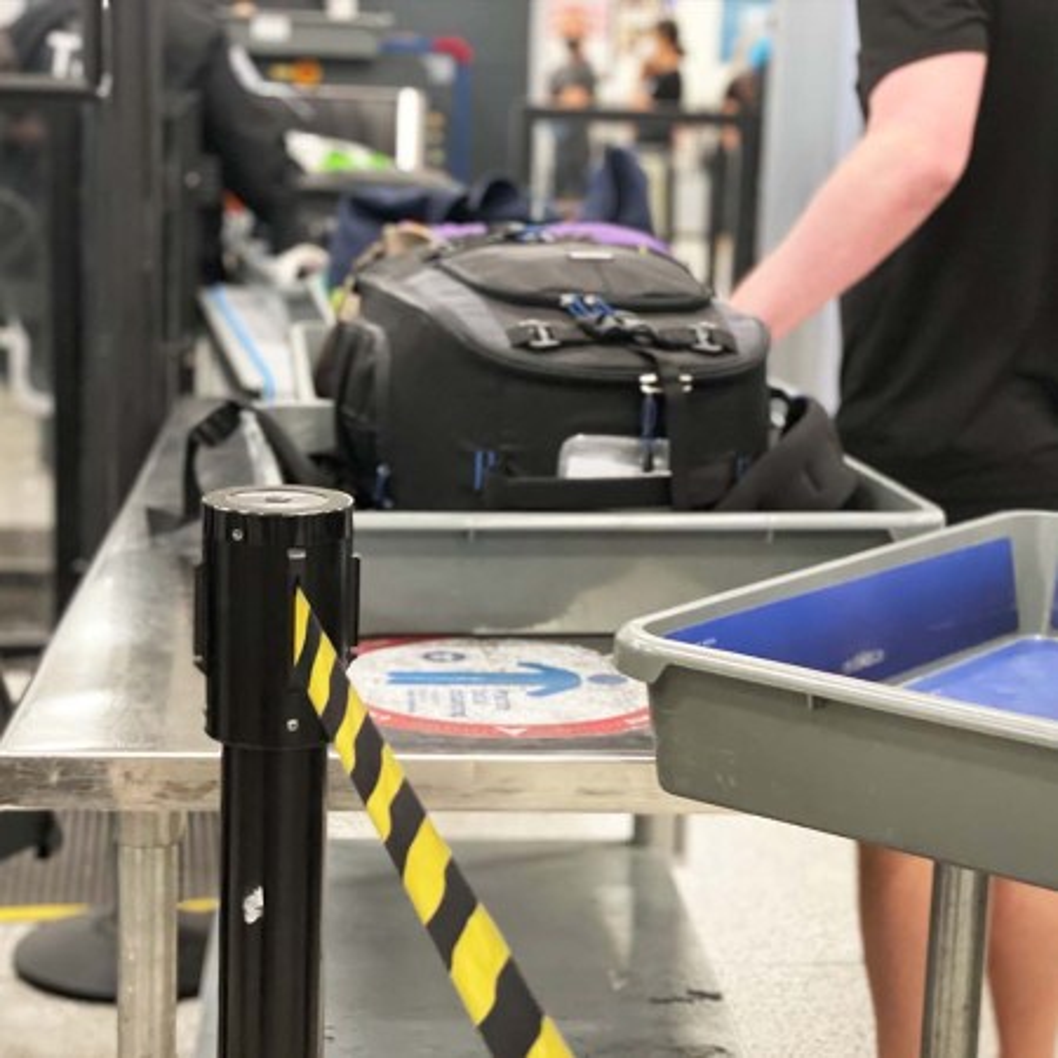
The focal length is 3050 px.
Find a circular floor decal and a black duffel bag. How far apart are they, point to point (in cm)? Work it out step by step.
Circular floor decal: pixel (497, 690), depth ≈ 212.9 cm
Black duffel bag: pixel (544, 377), depth ≈ 228.6 cm
Gap across the image ≈ 22.9 cm
Depth gap = 228.6 - 212.9 = 15.7 cm
Straight-line distance = √(gap across the image² + depth gap²) = √(22.9² + 15.7²) = 27.8 cm
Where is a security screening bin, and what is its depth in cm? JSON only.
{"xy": [584, 558], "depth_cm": 224.6}
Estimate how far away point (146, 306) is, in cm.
312.3
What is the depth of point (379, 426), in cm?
232.8
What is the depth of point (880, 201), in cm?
235.8
